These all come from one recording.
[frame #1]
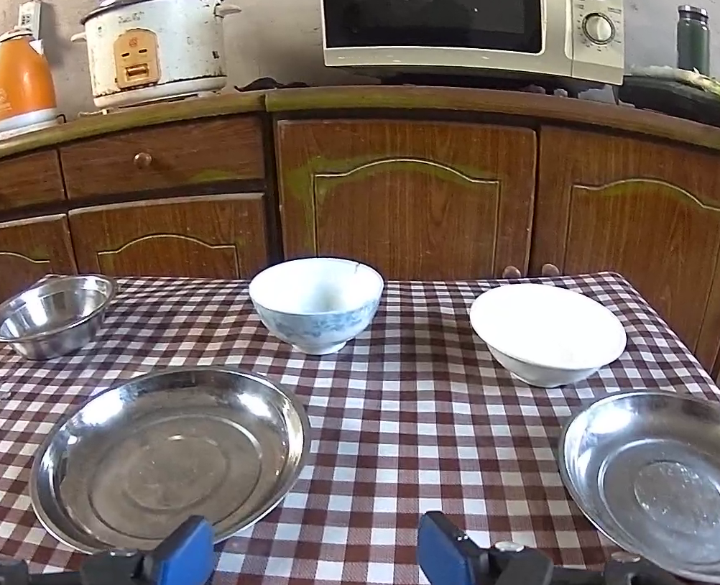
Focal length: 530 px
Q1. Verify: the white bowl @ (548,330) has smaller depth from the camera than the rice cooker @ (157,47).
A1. Yes.

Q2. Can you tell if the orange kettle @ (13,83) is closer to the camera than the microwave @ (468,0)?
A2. No.

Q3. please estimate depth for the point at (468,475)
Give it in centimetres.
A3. 37.0

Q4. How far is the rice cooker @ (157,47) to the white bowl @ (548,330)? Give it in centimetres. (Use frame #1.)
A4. 79.8

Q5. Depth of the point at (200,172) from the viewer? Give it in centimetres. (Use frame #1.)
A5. 81.3

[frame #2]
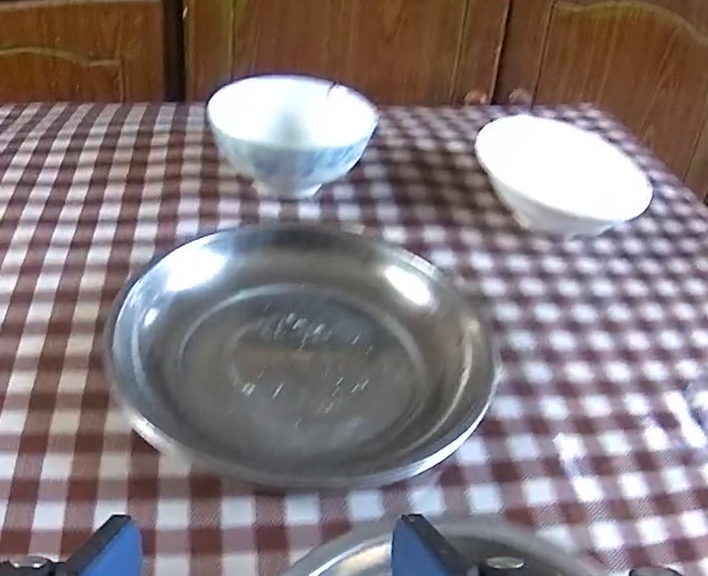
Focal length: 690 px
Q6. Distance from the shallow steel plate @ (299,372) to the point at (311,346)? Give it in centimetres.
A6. 2.3

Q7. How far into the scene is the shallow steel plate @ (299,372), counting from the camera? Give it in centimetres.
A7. 38.1

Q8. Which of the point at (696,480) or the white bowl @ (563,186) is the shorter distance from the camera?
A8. point at (696,480)

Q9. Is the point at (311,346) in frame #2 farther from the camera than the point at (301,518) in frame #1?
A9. Yes.

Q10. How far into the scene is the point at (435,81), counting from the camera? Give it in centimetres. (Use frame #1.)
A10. 83.1

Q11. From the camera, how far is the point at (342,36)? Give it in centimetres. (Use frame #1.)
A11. 77.1

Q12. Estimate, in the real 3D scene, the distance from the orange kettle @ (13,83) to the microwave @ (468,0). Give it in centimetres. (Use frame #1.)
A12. 88.7

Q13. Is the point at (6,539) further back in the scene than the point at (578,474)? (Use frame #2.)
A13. No.

